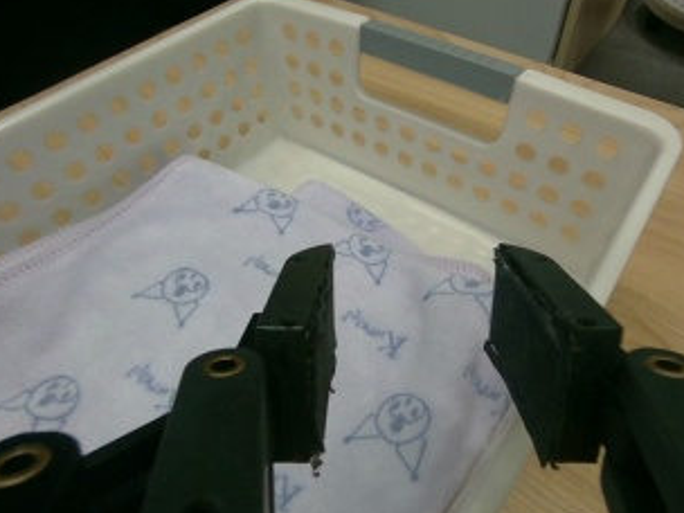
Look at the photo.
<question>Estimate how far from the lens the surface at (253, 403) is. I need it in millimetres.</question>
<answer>63 millimetres</answer>
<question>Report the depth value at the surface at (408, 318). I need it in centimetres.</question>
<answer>18.2 centimetres</answer>
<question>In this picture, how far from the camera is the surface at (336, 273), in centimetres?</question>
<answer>19.9 centimetres</answer>
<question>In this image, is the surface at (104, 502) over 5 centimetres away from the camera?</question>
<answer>yep</answer>
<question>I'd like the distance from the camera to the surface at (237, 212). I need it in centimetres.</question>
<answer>22.4 centimetres</answer>
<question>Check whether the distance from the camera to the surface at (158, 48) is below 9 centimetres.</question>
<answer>nope</answer>
